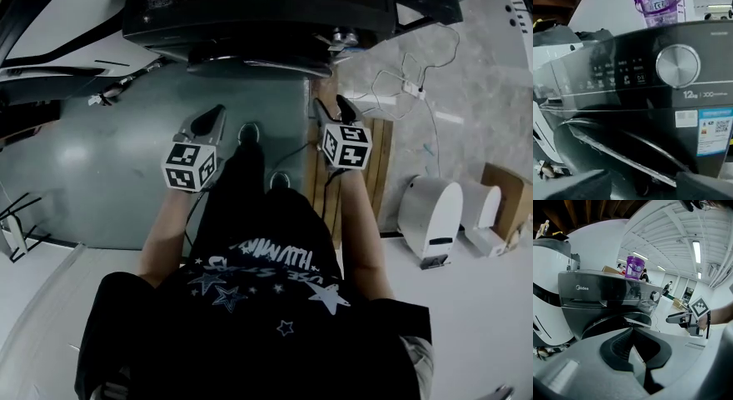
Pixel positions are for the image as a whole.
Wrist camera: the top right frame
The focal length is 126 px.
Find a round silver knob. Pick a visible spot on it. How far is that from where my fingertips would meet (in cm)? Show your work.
Where the fingertips would meet: at (636, 170), depth ≈ 10.7 cm
Round silver knob: at (678, 66), depth ≈ 17.3 cm
Ahead = object depth - fingertip depth = 17.3 - 10.7 = 6.6 cm
Right of the fingertips ≈ 5.6 cm
Down from the fingertips ≈ -11.7 cm
Total distance = sqrt(ahead^2 + right^2 + down^2) = sqrt(6.6^2 + 5.6^2 + (-11.7)^2) = 14.6 cm
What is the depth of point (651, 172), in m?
0.237
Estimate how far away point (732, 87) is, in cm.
18.0
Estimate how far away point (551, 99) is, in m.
0.320
